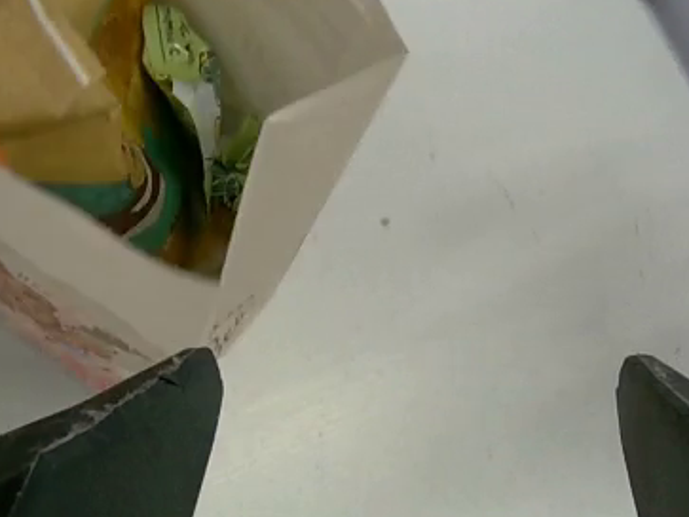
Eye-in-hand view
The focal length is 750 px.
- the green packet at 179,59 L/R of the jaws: Left
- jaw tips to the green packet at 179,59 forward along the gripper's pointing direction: 182 millimeters
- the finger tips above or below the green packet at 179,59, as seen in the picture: Below
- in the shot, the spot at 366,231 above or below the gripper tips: Above
